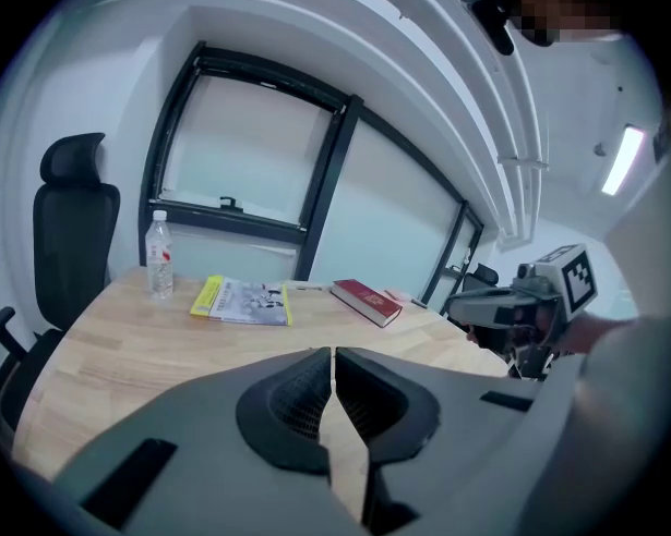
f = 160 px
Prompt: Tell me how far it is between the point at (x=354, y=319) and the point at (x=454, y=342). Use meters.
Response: Somewhere around 0.473 meters.

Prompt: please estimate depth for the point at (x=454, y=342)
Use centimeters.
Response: The camera is 59.2 centimeters from the point at (x=454, y=342).

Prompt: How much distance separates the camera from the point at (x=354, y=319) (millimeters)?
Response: About 565 millimeters from the camera.

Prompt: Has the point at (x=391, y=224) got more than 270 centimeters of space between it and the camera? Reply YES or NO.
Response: NO

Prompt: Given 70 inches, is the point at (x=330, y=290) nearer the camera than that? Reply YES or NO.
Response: YES

